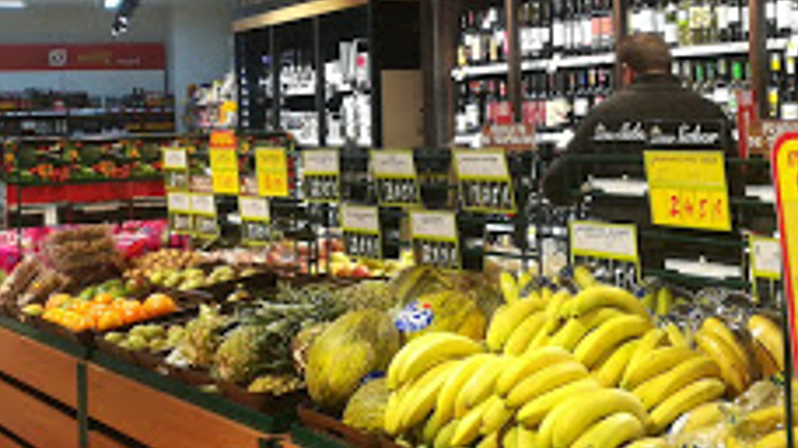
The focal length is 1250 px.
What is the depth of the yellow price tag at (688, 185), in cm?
272.9
